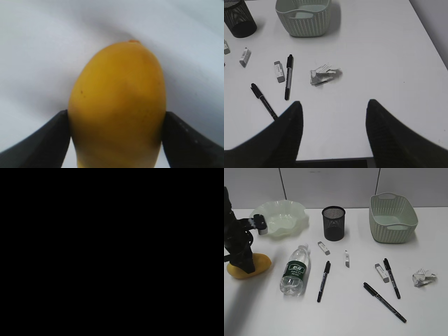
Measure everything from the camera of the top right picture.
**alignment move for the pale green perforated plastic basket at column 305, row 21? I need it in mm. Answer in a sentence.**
The move is 72 mm left and 18 mm up.

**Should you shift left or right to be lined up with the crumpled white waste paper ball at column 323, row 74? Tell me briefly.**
Left, judging by the image.

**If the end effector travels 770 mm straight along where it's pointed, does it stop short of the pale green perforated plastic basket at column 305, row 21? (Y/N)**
N

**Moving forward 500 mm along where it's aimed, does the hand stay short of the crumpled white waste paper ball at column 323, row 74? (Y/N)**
N

